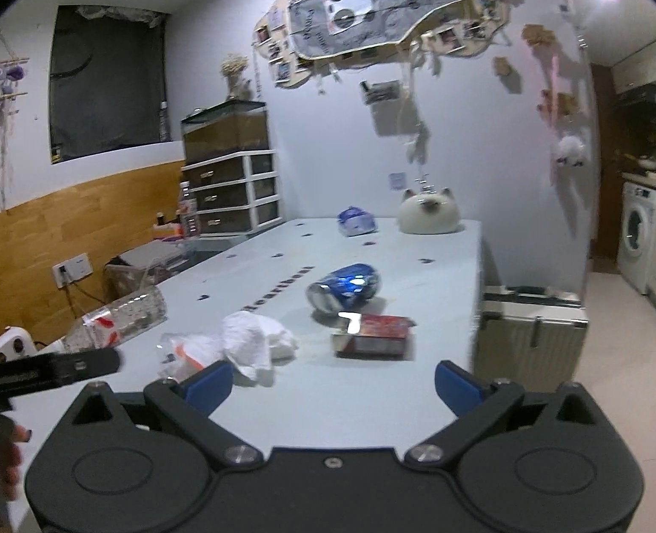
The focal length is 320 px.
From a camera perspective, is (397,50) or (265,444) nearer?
(265,444)

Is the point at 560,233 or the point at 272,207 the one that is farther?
the point at 272,207

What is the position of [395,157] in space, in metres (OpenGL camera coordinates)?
(0.222, 0.363, -0.992)

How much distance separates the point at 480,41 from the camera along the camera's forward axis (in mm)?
716

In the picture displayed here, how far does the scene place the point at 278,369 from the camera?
13.88 inches

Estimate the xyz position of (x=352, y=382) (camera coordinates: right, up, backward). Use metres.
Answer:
(0.025, -0.120, -0.315)

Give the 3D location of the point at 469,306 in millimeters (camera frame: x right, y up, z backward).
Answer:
(209, -57, -433)

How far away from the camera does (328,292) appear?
42.7cm

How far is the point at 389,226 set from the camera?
3.124ft

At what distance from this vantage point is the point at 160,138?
1.34 metres

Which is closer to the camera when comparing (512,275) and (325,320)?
(325,320)

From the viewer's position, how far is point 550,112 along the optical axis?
688mm

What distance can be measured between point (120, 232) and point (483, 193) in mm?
1380

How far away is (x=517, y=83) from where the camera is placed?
717 millimetres

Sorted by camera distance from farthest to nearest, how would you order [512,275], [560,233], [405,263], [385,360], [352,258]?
[512,275] > [560,233] > [352,258] > [405,263] > [385,360]

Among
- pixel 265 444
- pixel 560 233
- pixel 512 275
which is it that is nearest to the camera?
pixel 265 444

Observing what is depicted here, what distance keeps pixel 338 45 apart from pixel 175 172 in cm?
94.8

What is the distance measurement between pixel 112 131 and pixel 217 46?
0.60m

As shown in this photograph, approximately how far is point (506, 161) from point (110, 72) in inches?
66.55

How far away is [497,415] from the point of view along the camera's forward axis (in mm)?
66

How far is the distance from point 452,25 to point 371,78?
0.34m

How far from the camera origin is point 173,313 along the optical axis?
0.54 m

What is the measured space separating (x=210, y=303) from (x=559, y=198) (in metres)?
1.00
